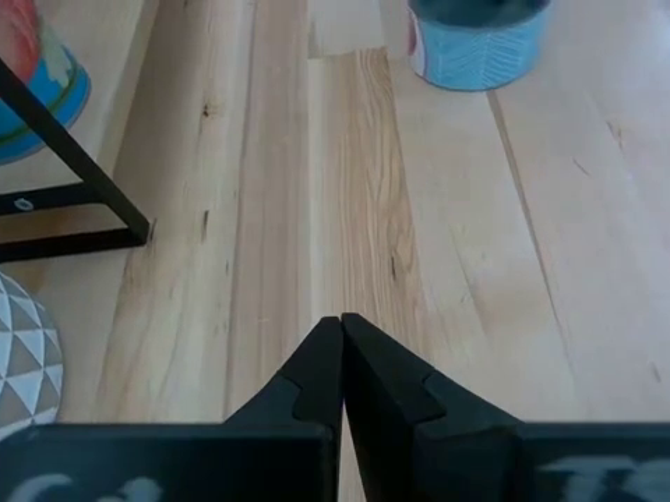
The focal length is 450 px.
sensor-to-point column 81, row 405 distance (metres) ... 0.171
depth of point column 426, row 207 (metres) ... 0.198
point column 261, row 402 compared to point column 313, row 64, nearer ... point column 261, row 402
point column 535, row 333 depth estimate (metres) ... 0.164
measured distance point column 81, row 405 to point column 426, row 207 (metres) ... 0.164
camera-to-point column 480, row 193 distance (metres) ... 0.197
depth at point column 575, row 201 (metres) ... 0.189
